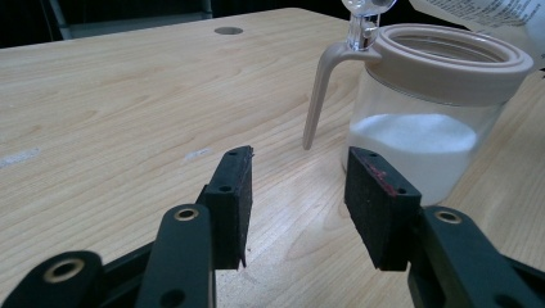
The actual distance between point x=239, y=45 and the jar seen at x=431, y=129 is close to 337 millimetres.
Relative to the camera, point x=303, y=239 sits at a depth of 159 millimetres.
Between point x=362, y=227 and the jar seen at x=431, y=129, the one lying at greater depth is the jar seen at x=431, y=129.
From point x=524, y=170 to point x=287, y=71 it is 252 millimetres.
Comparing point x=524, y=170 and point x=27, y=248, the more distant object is point x=524, y=170.
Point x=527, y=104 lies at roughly 310 millimetres from the camera.
